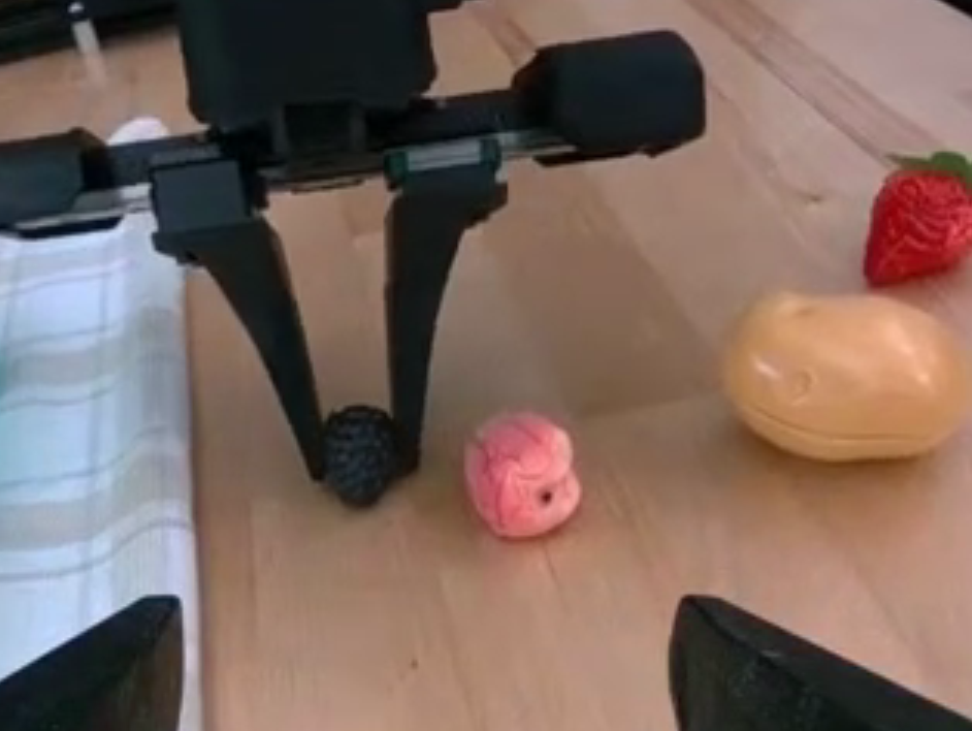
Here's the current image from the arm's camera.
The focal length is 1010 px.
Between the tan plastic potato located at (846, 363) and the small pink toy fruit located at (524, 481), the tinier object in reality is the small pink toy fruit.
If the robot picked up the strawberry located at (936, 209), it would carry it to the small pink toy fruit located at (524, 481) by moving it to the left in the frame.
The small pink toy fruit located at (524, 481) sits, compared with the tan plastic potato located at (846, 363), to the left in the photo.
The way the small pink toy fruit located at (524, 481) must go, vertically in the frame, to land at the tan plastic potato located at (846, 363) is up.
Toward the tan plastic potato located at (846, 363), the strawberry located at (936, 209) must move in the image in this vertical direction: down.
